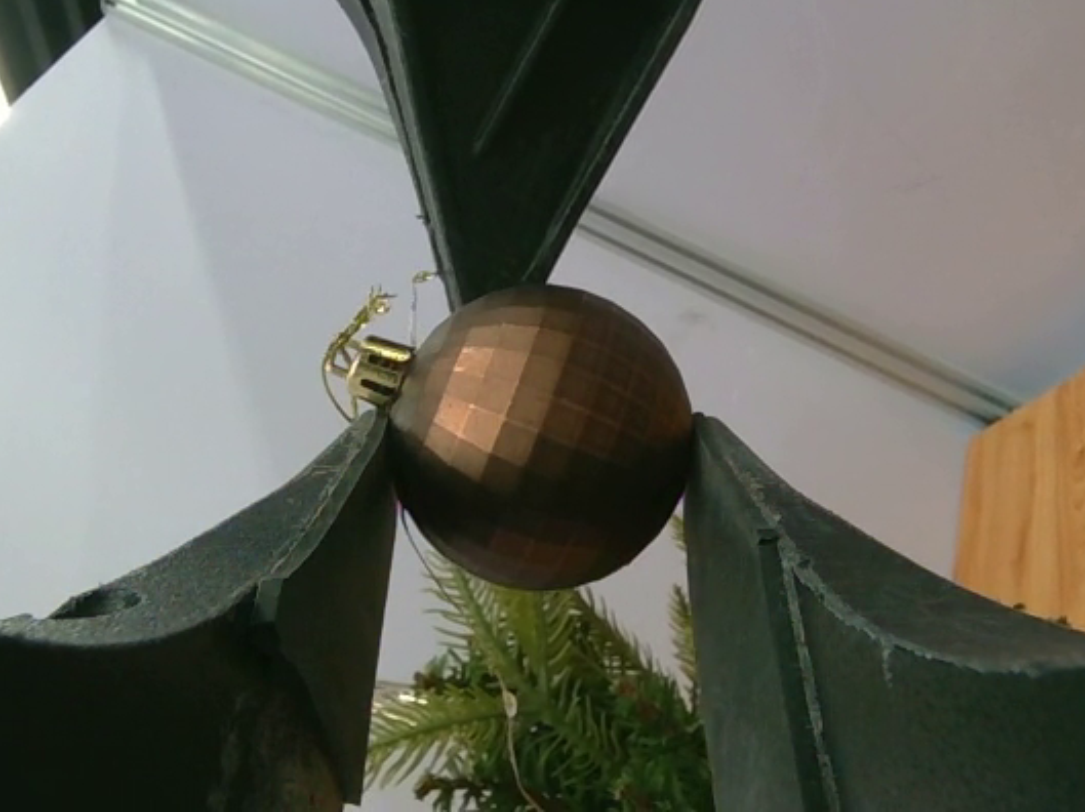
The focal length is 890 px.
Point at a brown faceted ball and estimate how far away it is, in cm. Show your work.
Position in the image: (540, 411)
Edges: (474, 572), (610, 301)
Size in pixels = √((610 − 474)² + (572 − 301)²) = 303 px
Actual size ≈ 4.4 cm
Depth = focal length × actual size ÷ size in pixels = 890 × 4.4 ÷ 303 = 12.9 cm
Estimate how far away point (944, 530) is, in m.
0.802
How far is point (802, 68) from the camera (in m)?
0.670
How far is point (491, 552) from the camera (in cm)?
12.3
